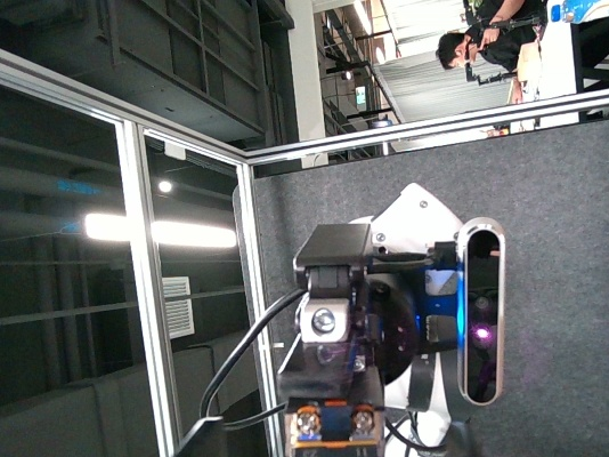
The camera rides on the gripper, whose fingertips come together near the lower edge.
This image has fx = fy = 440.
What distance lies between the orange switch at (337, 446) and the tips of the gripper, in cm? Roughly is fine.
I'd put it at 2 cm.
